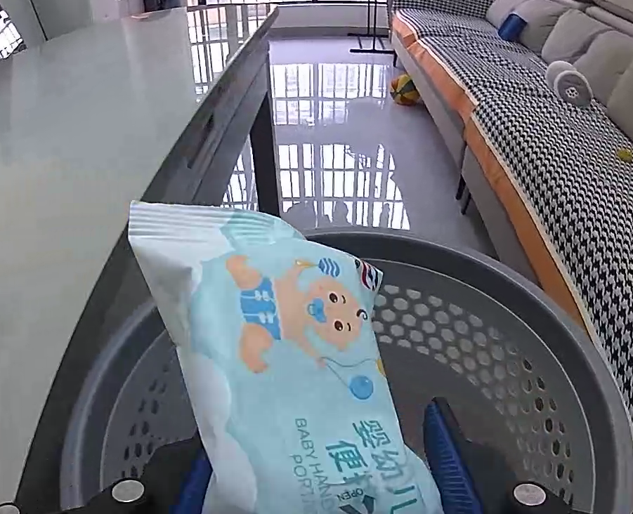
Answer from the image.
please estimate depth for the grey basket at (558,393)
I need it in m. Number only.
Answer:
0.184
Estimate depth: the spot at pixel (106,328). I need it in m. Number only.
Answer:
0.204
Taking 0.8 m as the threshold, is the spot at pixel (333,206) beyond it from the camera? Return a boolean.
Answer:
true
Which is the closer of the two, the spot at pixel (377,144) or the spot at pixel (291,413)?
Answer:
spot at pixel (291,413)
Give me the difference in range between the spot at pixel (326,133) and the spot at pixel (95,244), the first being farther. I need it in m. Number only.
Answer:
1.665
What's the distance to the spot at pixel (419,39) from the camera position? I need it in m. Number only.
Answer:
1.691
